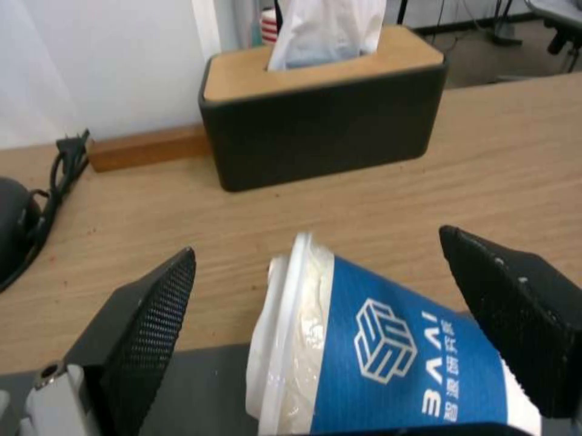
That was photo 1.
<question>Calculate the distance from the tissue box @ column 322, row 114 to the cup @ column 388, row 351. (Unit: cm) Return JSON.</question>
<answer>{"result_cm": 20.2}</answer>
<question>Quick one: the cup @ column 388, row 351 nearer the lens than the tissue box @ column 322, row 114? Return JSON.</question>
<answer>{"result": true}</answer>
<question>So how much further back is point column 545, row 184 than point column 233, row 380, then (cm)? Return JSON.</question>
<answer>{"result_cm": 8.2}</answer>
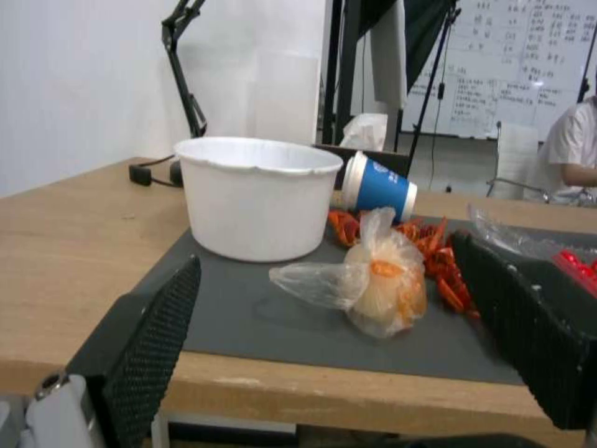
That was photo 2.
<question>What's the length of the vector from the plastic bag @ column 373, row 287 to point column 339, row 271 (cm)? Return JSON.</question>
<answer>{"result_cm": 3.1}</answer>
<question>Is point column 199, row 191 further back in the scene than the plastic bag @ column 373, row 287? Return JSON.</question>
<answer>{"result": true}</answer>
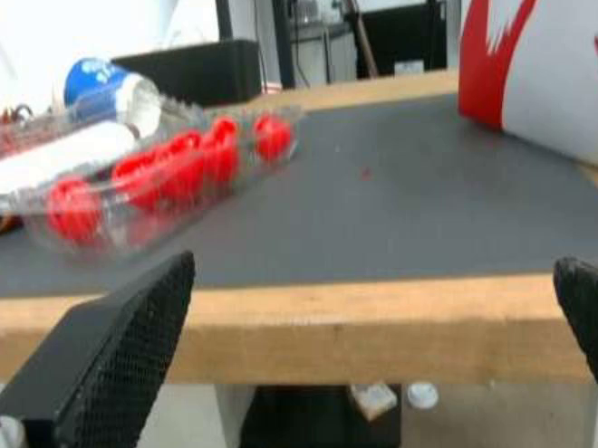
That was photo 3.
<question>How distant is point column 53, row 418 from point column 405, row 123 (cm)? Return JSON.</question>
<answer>{"result_cm": 38.1}</answer>
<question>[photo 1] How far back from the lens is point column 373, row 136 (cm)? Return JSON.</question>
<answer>{"result_cm": 31.5}</answer>
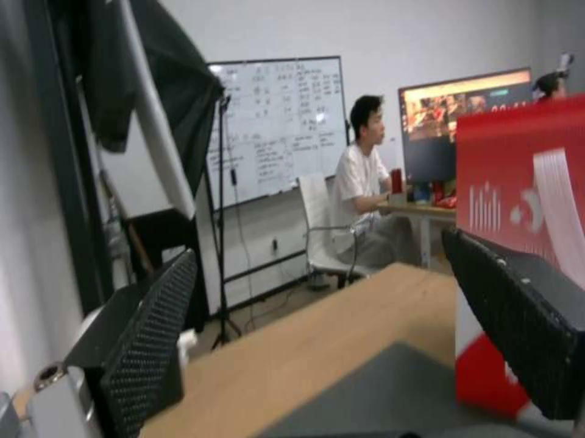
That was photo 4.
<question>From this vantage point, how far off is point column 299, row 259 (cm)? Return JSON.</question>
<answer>{"result_cm": 297.6}</answer>
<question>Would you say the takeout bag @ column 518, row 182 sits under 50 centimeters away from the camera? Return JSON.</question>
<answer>{"result": true}</answer>
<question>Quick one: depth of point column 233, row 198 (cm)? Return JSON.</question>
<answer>{"result_cm": 243.9}</answer>
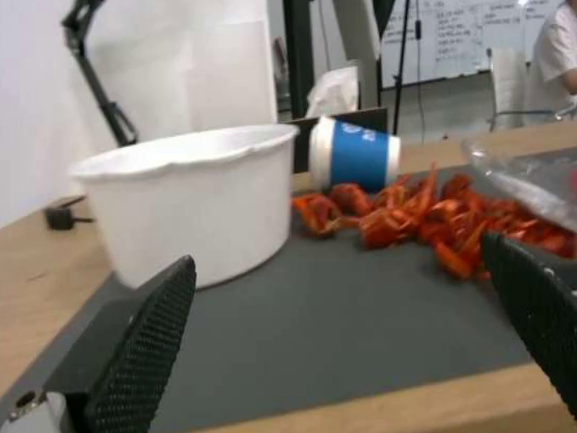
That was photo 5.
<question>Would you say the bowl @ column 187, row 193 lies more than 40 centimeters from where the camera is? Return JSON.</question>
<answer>{"result": false}</answer>
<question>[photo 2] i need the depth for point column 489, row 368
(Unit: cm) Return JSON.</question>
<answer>{"result_cm": 25.3}</answer>
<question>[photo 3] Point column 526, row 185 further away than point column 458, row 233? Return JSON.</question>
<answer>{"result": true}</answer>
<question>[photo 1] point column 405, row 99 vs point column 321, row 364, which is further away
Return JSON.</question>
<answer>{"result": "point column 405, row 99"}</answer>
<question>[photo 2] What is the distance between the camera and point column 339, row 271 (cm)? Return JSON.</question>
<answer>{"result_cm": 27.0}</answer>
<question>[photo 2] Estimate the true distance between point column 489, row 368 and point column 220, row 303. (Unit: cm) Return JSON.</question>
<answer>{"result_cm": 24.4}</answer>
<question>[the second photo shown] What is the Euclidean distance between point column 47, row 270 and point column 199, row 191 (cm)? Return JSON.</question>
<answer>{"result_cm": 16.8}</answer>
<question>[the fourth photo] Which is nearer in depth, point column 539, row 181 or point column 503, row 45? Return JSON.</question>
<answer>{"result": "point column 539, row 181"}</answer>
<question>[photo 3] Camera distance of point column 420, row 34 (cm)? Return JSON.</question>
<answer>{"result_cm": 248.4}</answer>
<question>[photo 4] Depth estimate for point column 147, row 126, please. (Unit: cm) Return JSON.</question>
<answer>{"result_cm": 105.4}</answer>
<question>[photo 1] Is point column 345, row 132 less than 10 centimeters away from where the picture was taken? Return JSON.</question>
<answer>{"result": false}</answer>
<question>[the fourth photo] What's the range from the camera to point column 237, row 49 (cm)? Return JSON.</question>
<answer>{"result_cm": 243.5}</answer>
